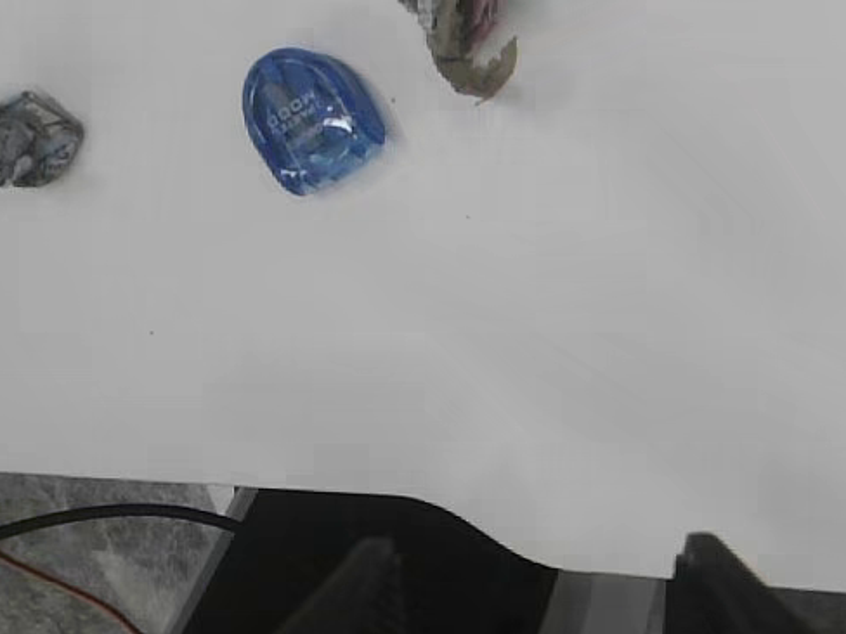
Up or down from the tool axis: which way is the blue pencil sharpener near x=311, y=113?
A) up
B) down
A)
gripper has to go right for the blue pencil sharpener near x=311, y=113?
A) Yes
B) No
B)
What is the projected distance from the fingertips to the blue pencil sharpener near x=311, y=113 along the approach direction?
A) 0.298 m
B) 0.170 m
B)
